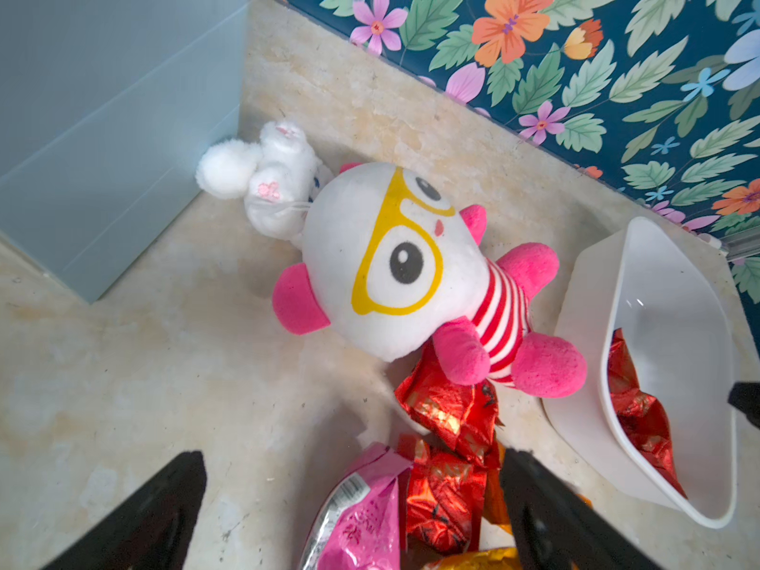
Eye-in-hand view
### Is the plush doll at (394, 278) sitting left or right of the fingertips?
Right

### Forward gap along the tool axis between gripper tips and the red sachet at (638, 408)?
5.7 inches

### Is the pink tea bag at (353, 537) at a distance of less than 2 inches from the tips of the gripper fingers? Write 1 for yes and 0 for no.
0

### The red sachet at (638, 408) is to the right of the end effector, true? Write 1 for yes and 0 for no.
1

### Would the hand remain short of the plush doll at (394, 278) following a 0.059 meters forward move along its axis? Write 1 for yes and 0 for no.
1

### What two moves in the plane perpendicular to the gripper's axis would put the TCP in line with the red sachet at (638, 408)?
Right: 9.8 inches, then down: 5.2 inches

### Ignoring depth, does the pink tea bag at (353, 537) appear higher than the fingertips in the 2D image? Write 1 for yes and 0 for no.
0

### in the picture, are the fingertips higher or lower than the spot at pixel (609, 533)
Higher

